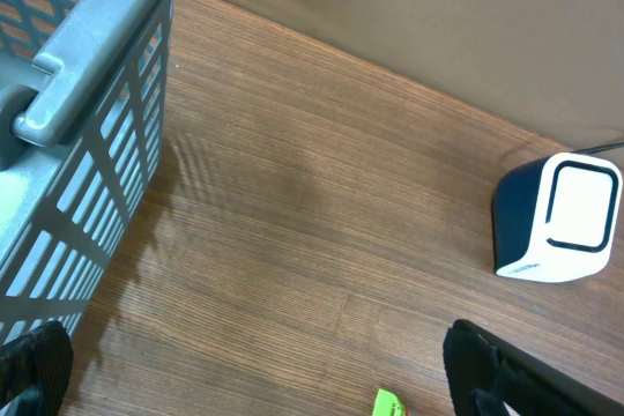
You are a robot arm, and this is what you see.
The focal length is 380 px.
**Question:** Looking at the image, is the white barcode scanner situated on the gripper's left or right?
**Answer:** right

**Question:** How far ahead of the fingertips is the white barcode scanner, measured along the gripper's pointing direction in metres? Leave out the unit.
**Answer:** 0.257

